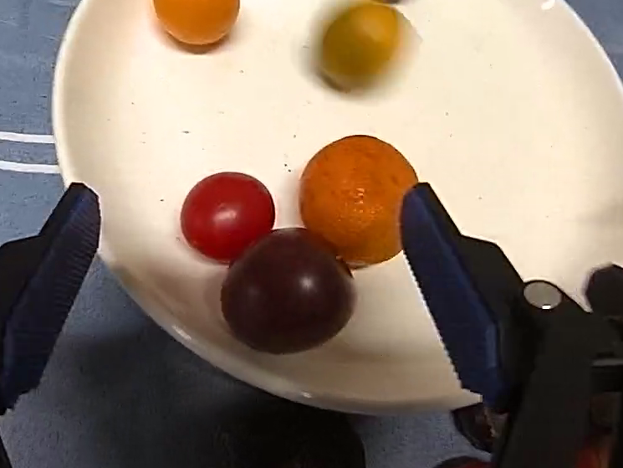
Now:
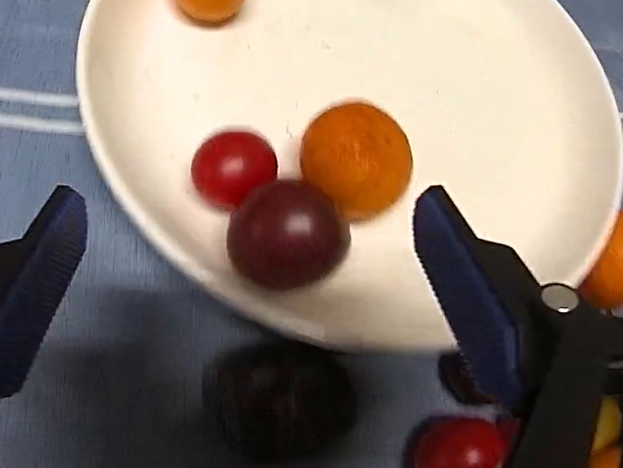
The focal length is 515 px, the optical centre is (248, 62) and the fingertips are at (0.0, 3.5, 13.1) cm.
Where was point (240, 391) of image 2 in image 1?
[241, 457]
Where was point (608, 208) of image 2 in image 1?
out of view
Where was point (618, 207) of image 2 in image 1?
out of view
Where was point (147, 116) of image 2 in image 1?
[132, 155]
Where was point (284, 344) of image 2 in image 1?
[287, 409]
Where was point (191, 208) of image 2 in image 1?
[181, 258]
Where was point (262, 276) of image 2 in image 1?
[261, 340]
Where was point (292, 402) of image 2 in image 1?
out of view
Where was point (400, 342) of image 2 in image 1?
[410, 394]
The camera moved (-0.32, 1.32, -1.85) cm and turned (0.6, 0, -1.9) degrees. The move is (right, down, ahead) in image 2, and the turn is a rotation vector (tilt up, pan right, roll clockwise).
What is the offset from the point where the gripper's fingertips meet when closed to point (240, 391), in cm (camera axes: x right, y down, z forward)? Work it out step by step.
Match in image 1: (241, 457)
Lens distortion: too large to triangulate
Estimated depth ≈ 13.3 cm
Right of the camera ≈ -0.2 cm
Down from the camera ≈ 10.0 cm
From the fingertips = (right, down, depth) - fingertips = (-0.2, 10.0, 13.3) - (0.0, 3.5, 13.1) = (-0.2, 6.5, 0.2) cm
Between the fingers? no
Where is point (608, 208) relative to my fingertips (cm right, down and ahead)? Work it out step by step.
Match in image 1: out of view, so can't triangulate
Estimated depth ≈ 17.1 cm
Right of the camera ≈ 15.1 cm
Down from the camera ≈ 6.1 cm
From the fingertips = (right, down, depth) - fingertips = (15.1, 6.1, 17.1) - (0.0, 3.5, 13.1) = (15.1, 2.6, 4.0) cm
Between the fingers? no
